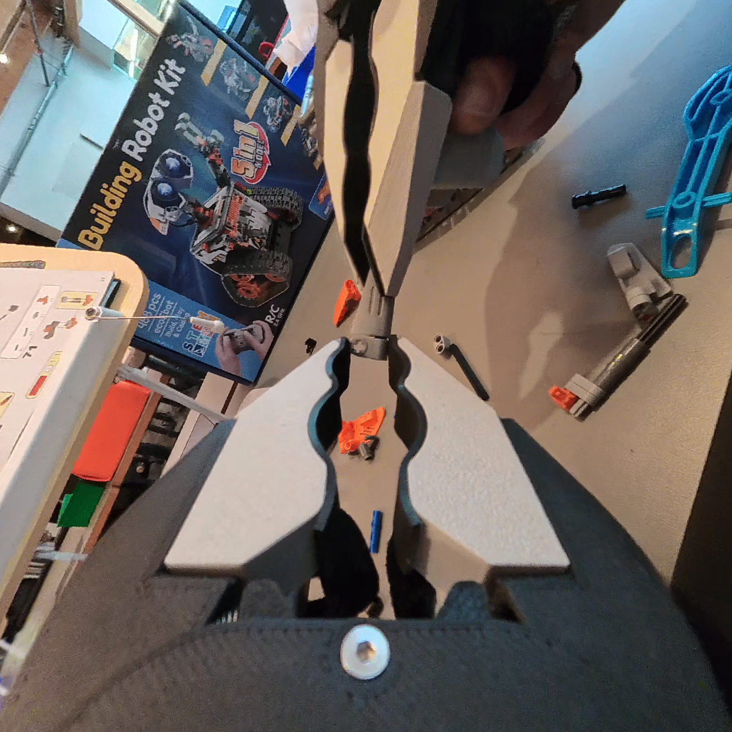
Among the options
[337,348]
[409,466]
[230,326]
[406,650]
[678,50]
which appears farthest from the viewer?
[230,326]

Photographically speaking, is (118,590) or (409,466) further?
(409,466)

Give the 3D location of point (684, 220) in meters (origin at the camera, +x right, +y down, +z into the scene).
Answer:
(0.130, -0.059, 0.162)

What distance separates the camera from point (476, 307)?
245mm

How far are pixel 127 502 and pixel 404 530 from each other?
7.105ft

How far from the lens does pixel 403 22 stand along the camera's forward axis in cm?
12.4

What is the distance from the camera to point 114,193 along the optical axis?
384 mm

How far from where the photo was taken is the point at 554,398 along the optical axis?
0.171 meters

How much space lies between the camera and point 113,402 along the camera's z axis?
5.094 ft

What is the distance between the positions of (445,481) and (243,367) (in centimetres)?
42.5

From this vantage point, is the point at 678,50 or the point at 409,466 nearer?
the point at 409,466

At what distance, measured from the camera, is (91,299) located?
0.318 m

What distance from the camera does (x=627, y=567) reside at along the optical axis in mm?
61

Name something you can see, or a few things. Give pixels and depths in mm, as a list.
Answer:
- grey-and-orange assembly [617, 362]: 161 mm
- blue lever [704, 159]: 163 mm
- kit box [185, 198]: 412 mm
- black axle [470, 370]: 223 mm
- blue pin [375, 531]: 228 mm
- tabletop [532, 320]: 210 mm

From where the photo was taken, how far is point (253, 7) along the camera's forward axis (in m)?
2.693

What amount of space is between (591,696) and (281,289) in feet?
1.539

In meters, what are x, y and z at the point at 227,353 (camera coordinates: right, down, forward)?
(-0.162, -0.014, 0.456)

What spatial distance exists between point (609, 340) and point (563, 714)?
16.5 centimetres
